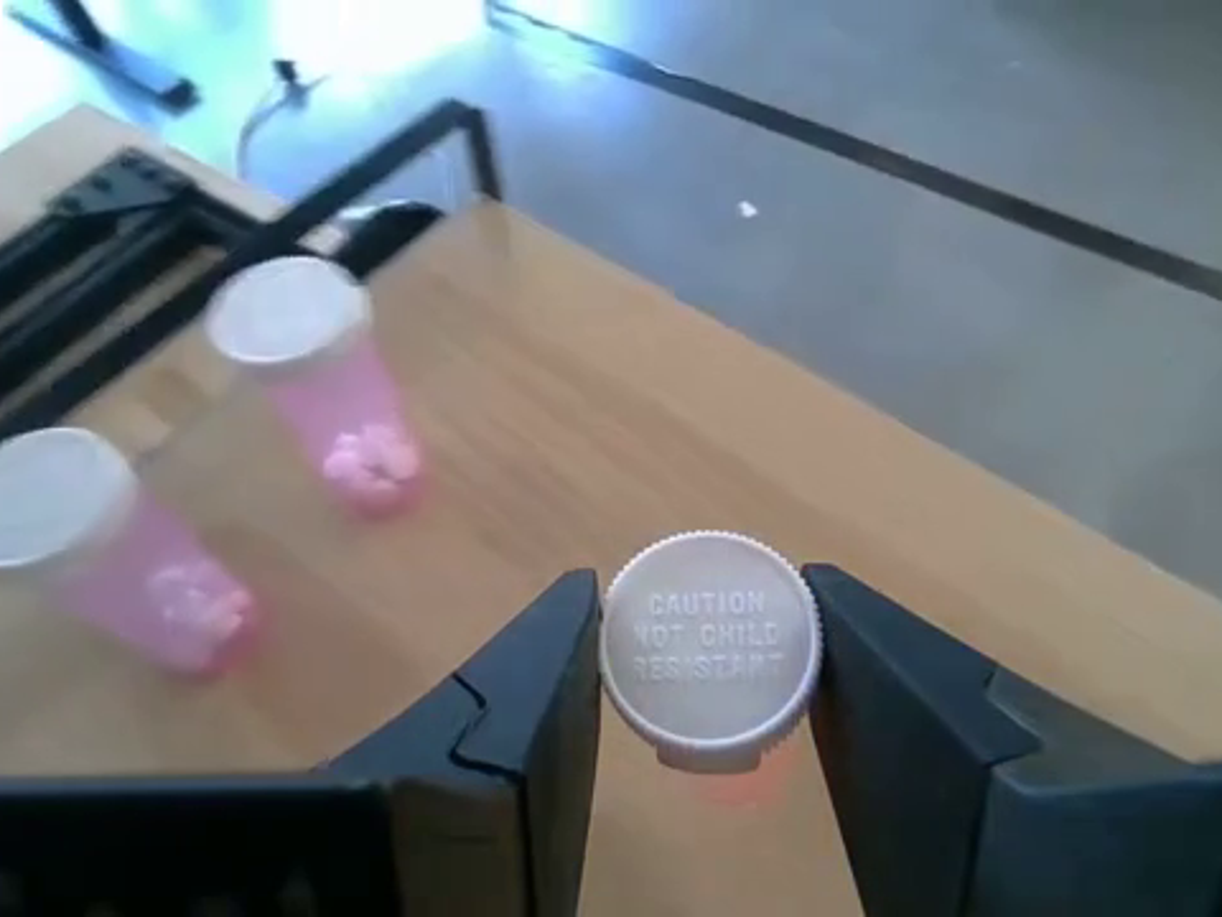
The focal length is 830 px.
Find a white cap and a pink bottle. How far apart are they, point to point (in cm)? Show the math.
White cap: at (711, 635), depth ~ 9.3 cm
Pink bottle: at (49, 518), depth ~ 12.9 cm
Difference in the image plane ~ 10.1 cm
Depth difference = 12.9 - 9.3 = 3.6 cm
Distance = sqrt(difference in the image plane**2 + depth difference**2) = sqrt(10.1**2 + 3.6**2) = 10.7 cm
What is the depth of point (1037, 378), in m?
1.39
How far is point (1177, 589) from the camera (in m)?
0.18
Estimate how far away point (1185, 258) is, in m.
1.53
